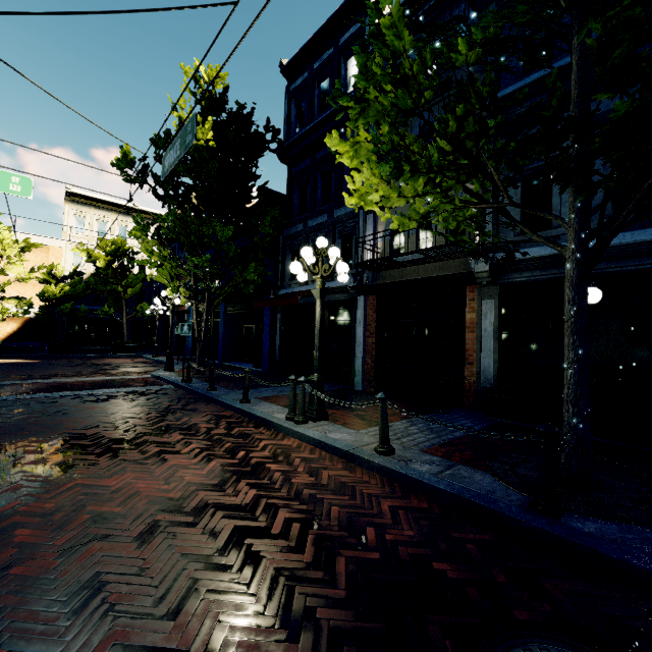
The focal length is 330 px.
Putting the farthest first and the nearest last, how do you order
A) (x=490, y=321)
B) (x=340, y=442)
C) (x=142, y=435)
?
1. (x=490, y=321)
2. (x=142, y=435)
3. (x=340, y=442)

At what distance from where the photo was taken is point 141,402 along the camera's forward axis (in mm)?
8180

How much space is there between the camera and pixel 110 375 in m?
13.1

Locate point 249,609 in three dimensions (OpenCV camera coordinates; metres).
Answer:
(-0.50, 1.84, 2.11)

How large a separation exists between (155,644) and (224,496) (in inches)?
68.1

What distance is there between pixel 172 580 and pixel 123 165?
544 inches

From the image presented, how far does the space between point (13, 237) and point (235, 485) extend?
32.0m

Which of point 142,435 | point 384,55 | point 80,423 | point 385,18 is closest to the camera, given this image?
point 385,18

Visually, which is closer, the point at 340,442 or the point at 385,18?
the point at 385,18

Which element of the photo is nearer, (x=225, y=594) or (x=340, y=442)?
(x=225, y=594)

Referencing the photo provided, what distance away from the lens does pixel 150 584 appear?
230 centimetres

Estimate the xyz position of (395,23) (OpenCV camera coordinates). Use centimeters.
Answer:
(70, -305, 329)

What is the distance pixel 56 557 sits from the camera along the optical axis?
254 cm

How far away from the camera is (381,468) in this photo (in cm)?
427

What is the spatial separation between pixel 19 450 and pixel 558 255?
9868 mm

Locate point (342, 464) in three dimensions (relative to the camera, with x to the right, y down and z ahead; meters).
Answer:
(0.24, 1.96, 4.63)

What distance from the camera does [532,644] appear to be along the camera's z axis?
6.31 feet

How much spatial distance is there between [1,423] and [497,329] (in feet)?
33.7

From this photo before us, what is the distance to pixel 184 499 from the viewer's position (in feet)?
11.5

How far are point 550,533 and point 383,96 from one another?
4.62 m

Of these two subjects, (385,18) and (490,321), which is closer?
(385,18)

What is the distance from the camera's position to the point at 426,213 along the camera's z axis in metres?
4.88

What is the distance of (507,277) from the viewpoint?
743cm
